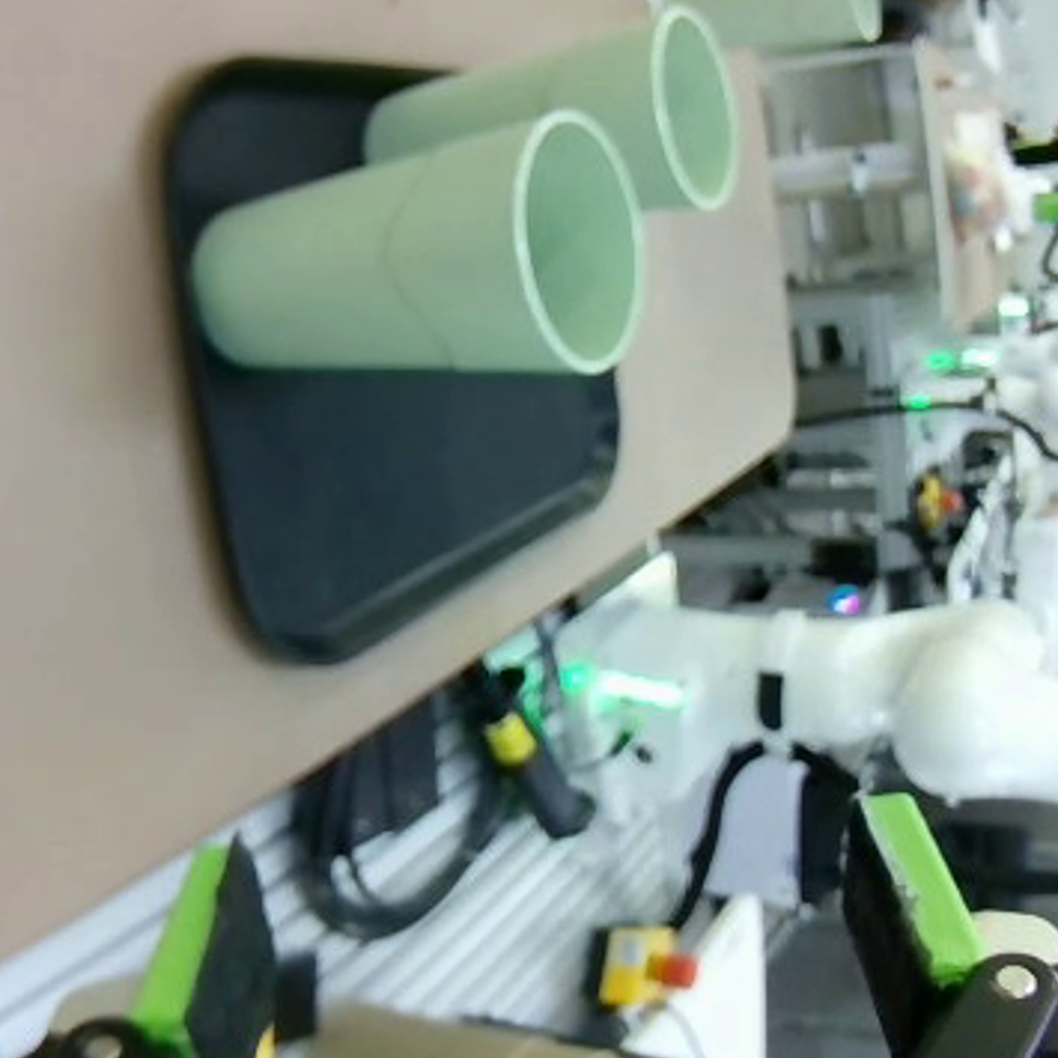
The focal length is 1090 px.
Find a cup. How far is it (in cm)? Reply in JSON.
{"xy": [481, 254], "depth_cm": 32.6}
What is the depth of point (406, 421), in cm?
52.4
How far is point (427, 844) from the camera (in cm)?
77.4
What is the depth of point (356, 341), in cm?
38.1
